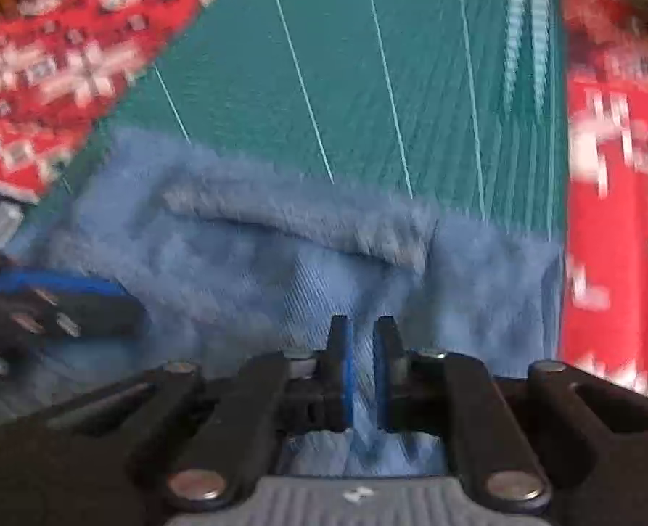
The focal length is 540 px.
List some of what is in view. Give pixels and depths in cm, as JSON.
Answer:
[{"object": "denim garment", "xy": [341, 257], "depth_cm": 21.5}]

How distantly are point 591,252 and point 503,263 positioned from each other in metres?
0.061

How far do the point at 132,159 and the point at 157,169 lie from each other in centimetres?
2.0

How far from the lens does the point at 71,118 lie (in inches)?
14.40

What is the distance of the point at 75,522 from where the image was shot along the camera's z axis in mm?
50

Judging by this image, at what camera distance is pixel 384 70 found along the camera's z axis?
33.6cm

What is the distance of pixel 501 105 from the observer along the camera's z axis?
0.979 ft

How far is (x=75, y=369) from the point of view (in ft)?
0.669

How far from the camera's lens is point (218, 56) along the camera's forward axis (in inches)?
14.94

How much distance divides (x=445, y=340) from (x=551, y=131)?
0.161m

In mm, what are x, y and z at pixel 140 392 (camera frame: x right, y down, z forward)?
(-30, 22, 83)

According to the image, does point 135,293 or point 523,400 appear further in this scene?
point 135,293

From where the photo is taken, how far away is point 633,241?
229 mm

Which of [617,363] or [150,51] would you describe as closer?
[617,363]

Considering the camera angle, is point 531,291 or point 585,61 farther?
point 585,61

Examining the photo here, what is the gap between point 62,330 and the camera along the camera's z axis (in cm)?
16.9

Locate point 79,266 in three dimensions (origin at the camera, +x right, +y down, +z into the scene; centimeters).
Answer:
(-11.3, 0.4, 23.2)

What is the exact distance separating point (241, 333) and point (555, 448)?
14.7 cm
